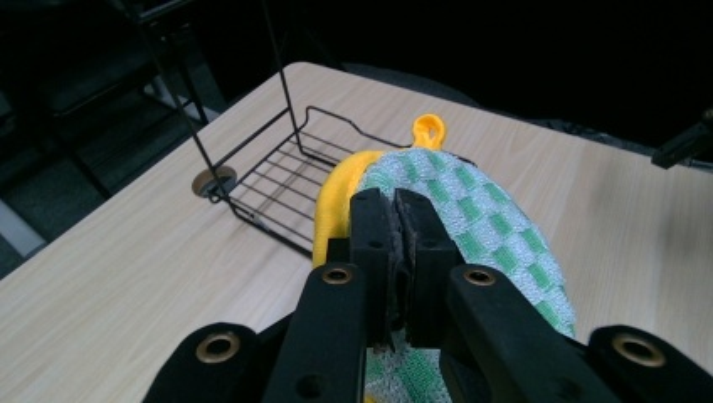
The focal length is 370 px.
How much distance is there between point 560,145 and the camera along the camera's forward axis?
1.298 ft

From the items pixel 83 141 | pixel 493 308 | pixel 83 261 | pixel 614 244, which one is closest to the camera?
pixel 493 308

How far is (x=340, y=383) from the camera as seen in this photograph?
0.160ft

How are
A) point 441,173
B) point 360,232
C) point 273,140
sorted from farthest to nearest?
point 273,140 → point 441,173 → point 360,232

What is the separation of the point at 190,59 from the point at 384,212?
7.071 feet

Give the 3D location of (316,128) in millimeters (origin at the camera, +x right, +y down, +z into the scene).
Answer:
(-48, -89, 443)

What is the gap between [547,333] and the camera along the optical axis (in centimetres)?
5.8

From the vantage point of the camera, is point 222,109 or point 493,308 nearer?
point 493,308

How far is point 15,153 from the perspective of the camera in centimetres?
150.2

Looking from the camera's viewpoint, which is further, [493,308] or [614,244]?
[614,244]

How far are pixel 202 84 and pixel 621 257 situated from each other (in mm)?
1829

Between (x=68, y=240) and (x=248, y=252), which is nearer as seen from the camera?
(x=248, y=252)

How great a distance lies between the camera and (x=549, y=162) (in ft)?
1.25

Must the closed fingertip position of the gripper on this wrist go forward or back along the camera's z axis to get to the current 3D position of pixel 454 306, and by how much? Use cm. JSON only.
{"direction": "back", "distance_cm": 4.2}

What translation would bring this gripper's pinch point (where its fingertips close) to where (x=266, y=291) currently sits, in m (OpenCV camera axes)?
(-0.085, 0.068, 0.194)

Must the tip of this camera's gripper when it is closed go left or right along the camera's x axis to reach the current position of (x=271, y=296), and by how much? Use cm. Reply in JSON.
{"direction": "left", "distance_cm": 8.0}

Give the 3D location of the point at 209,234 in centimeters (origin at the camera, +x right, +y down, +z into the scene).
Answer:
(-14.2, 3.1, 35.1)

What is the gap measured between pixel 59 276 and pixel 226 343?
37.3 centimetres

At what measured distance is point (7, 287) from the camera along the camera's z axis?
0.33 m

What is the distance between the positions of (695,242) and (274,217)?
1.215 ft

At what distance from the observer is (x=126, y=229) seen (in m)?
0.36

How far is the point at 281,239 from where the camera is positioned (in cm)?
33.9

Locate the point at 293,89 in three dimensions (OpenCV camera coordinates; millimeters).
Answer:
(-87, -154, 501)

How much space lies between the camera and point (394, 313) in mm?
86

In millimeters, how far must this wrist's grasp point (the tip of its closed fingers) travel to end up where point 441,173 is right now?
42

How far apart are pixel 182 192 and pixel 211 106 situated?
1361 millimetres

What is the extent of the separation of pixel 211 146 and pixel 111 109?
154.9 cm
